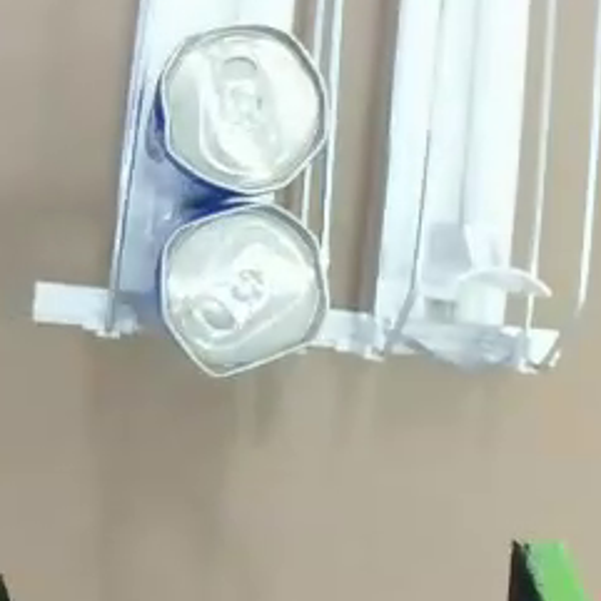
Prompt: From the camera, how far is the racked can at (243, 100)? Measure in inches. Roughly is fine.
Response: 10

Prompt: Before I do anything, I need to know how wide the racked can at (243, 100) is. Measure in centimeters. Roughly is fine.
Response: 5

